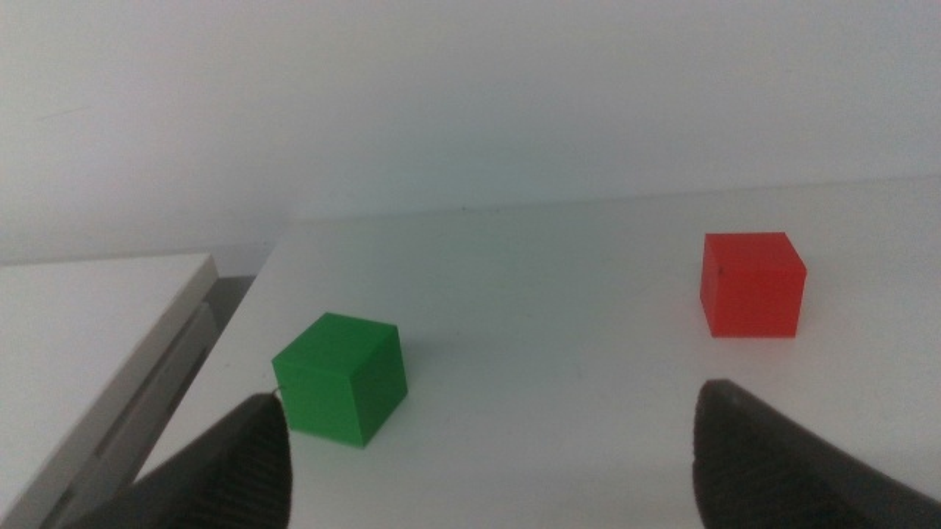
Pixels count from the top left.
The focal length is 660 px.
Does the green cube at (338, 366) span more than 10 centimetres in width? no
The green cube at (338, 366) stays put; if you carried the red cube at (753, 265) there, would you move it right or left across the image? left
vertically in the picture, does the red cube at (753, 265) go down or up to reach the green cube at (338, 366)? down
